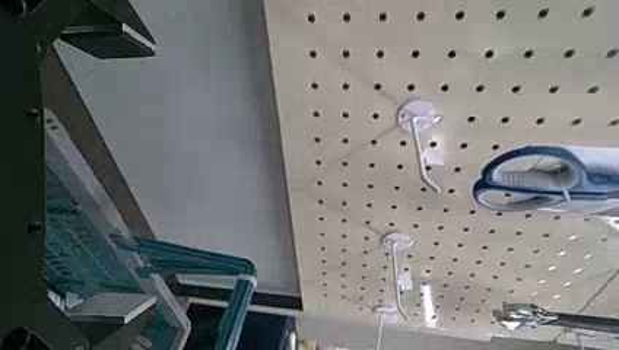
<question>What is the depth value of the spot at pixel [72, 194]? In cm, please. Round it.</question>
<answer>Its depth is about 23 centimeters.</answer>
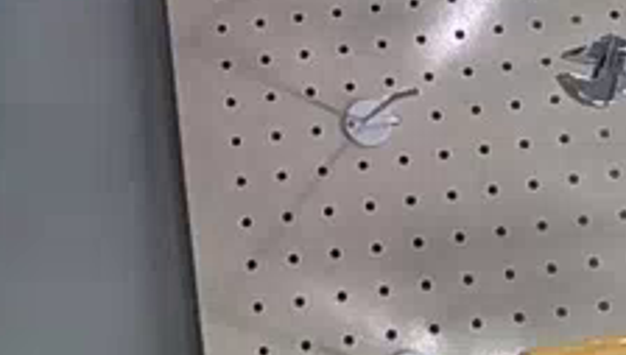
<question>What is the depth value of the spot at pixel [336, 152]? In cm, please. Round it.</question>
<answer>Its depth is about 44 centimeters.</answer>
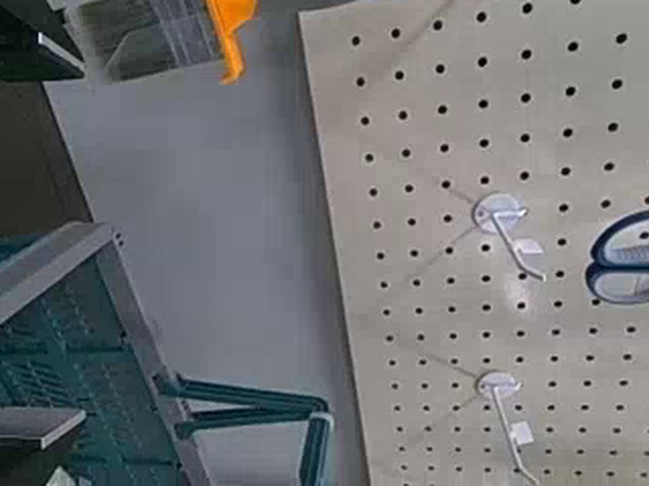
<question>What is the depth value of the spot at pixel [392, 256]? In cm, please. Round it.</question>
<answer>Its depth is about 39 centimeters.</answer>
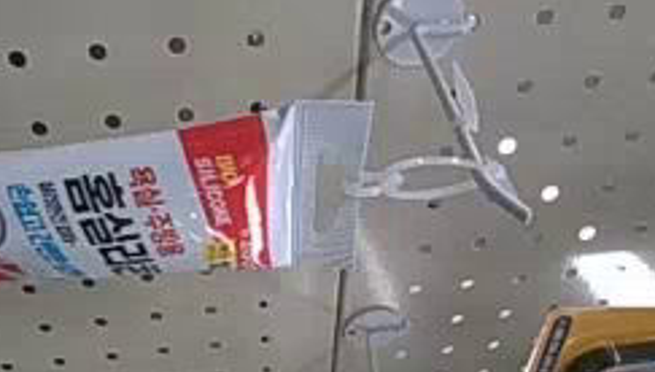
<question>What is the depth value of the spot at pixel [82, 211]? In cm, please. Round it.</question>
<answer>Its depth is about 13 centimeters.</answer>
